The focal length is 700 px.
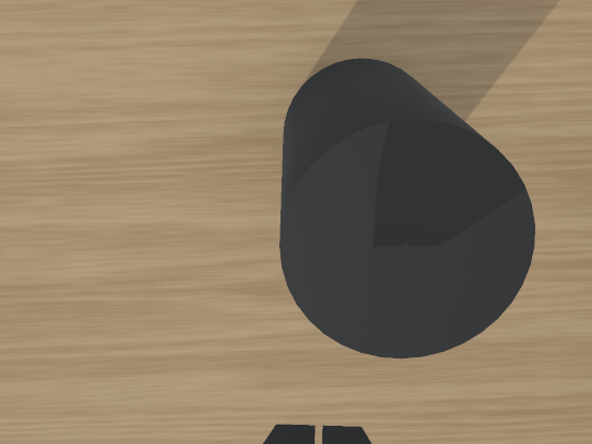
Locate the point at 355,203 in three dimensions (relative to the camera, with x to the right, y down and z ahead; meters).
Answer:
(0.009, -0.003, 0.108)

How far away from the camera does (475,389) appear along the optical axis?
21.2 centimetres

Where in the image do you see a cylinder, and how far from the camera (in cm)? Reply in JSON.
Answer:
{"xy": [396, 215], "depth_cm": 10.9}

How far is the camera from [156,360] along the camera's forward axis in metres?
0.207

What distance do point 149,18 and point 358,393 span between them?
0.122 metres

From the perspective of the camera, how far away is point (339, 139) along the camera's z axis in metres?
0.106

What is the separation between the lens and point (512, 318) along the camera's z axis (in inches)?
8.02

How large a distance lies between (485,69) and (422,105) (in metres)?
0.072

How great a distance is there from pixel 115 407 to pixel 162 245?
0.178 feet

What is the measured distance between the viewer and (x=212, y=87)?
180mm

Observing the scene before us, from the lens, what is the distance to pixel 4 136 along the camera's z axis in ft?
0.604

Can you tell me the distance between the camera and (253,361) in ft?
0.681

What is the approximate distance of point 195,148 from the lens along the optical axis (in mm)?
186

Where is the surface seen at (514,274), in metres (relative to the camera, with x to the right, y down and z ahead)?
(0.035, 0.008, 0.113)

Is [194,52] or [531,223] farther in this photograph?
[194,52]

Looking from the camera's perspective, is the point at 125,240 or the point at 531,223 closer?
the point at 531,223
